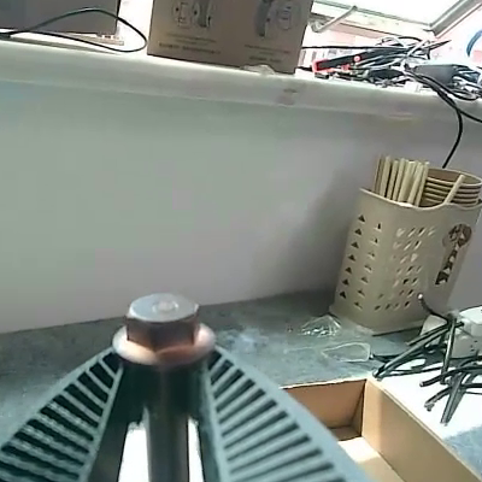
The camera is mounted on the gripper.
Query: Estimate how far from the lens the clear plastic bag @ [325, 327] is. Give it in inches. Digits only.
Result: 24.9
